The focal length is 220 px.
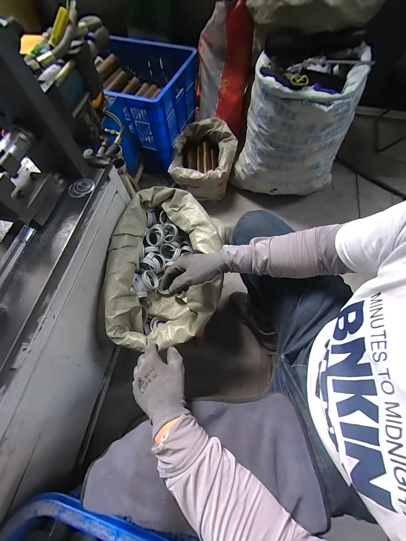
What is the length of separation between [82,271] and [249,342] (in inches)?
25.95

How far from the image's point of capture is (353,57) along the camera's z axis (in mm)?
720

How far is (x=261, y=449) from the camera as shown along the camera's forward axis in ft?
1.191

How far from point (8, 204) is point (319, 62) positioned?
995mm

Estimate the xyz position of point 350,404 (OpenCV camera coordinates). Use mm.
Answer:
(193, 175, 283)

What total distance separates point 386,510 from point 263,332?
0.563m

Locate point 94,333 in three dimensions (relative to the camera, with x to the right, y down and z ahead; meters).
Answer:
(-0.316, 0.185, 0.630)

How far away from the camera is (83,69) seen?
512 millimetres

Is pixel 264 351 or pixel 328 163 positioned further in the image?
pixel 328 163

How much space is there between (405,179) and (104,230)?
4.838 ft

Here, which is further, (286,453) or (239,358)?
(239,358)

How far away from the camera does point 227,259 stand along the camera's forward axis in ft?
1.525

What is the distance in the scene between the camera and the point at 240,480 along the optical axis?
294mm

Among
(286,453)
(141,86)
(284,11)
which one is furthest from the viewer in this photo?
(141,86)

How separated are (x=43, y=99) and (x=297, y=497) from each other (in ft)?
2.648

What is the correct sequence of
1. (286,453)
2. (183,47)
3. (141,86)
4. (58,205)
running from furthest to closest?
1. (141,86)
2. (183,47)
3. (58,205)
4. (286,453)

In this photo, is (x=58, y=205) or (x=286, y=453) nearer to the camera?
(x=286, y=453)

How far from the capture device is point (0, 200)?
0.377m

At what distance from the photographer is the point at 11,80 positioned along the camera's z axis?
1.181ft

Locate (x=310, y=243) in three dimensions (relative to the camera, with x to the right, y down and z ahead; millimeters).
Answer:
(224, -56, 449)

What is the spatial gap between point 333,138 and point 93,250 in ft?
3.093

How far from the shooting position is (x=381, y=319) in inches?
10.59

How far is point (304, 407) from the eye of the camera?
0.396 meters
